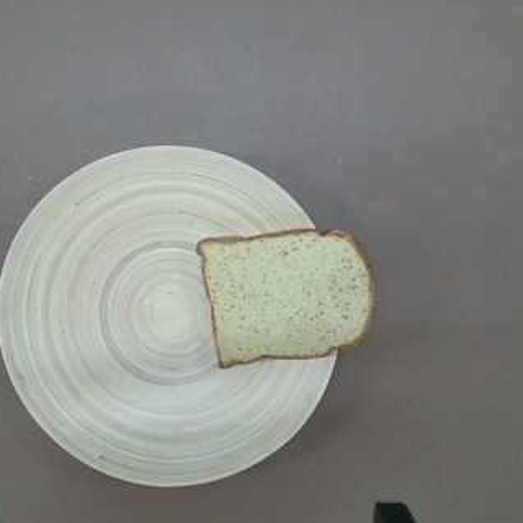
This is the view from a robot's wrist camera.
> In this wrist photo, which way must the plate near 102,309 be shifted sideways to sit at the horizontal centre?
Right.
> left or right: which way does the bread go to reach the plate near 102,309?
Left.
> Can you tell me if the bread is narrow enough for a gripper that opens to 2 inches? Return a boolean.
False
